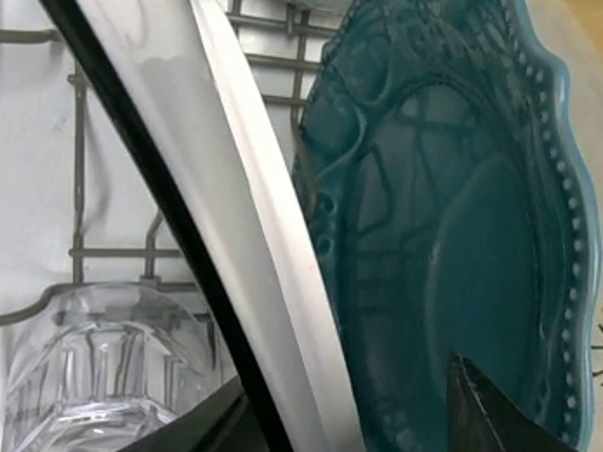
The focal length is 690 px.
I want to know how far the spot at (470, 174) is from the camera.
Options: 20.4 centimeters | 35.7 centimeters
20.4 centimeters
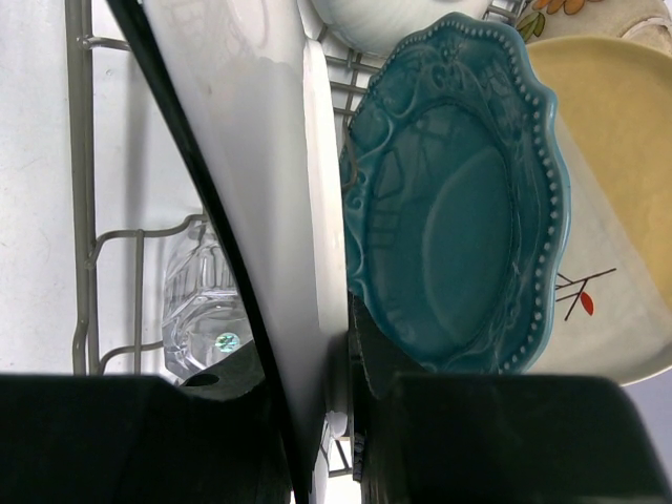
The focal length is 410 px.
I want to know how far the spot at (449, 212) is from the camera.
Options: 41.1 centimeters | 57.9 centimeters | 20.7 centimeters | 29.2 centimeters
20.7 centimeters
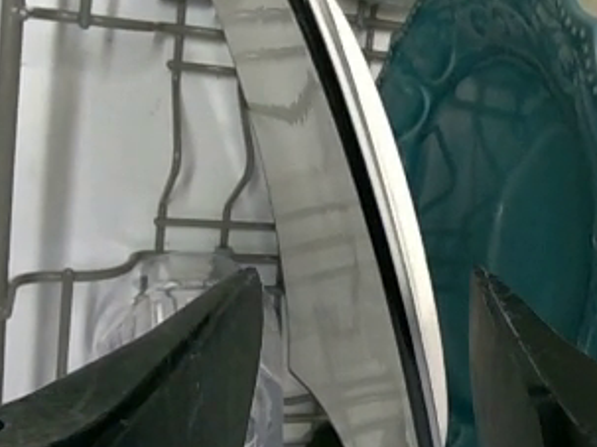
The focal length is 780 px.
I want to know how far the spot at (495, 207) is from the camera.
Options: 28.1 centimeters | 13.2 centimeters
28.1 centimeters
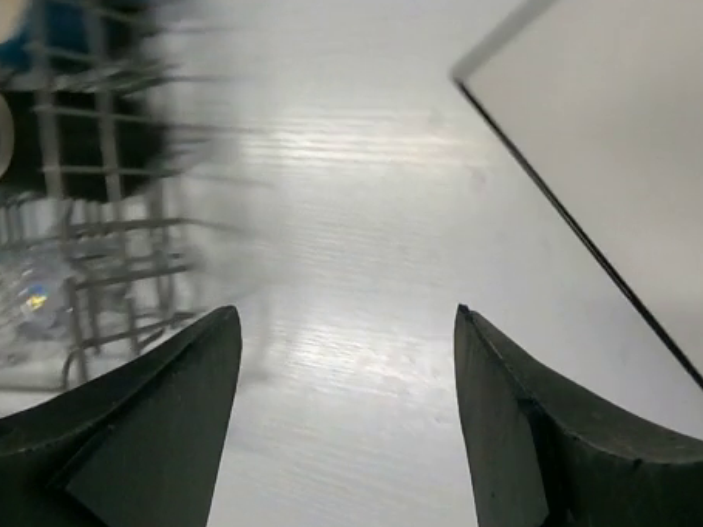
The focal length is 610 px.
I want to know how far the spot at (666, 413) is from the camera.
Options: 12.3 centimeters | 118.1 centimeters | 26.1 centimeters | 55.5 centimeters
26.1 centimeters
